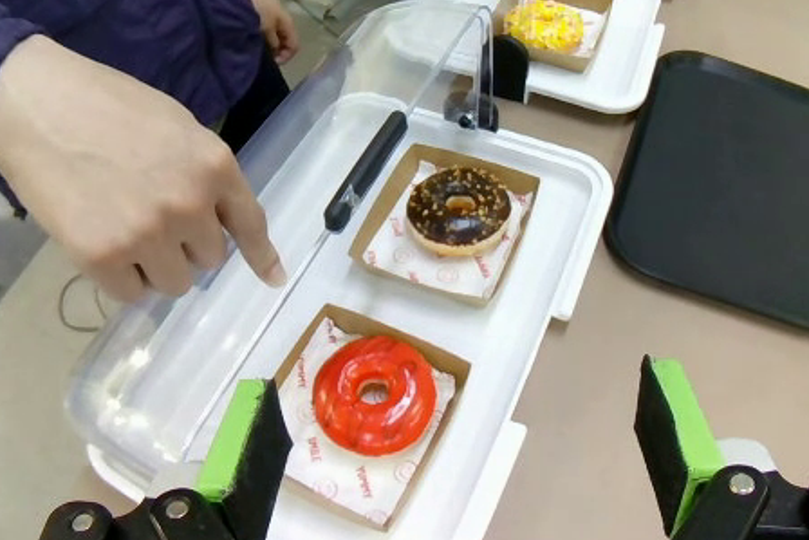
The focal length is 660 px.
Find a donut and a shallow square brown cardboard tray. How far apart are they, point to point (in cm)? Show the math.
Donut: at (371, 367), depth ≈ 47.1 cm
Shallow square brown cardboard tray: at (515, 181), depth ≈ 61.1 cm
Difference across the image ≈ 18.8 cm
Depth difference = 61.1 − 47.1 = 14.0 cm
Distance = √(difference across the image² + depth difference²) = √(18.8² + 14.0²) = 23.4 cm
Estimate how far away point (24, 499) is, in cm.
121.1
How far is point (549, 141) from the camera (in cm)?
66.7
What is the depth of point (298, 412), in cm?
48.1
